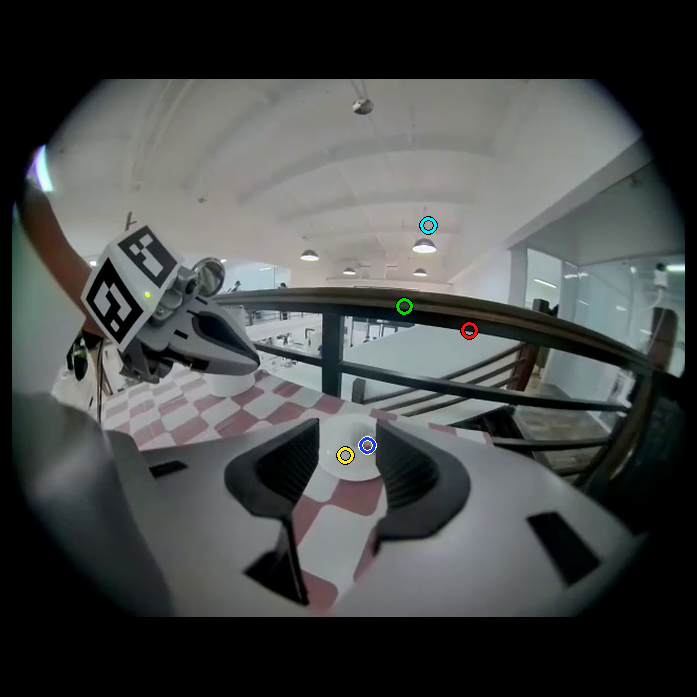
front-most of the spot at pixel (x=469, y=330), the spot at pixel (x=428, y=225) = The spot at pixel (x=469, y=330)
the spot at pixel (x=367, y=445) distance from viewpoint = 9.9 inches
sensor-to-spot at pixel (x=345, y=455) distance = 9.3 inches
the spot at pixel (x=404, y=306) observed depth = 13.8 inches
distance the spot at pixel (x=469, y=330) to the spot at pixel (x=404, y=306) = 6.5 inches
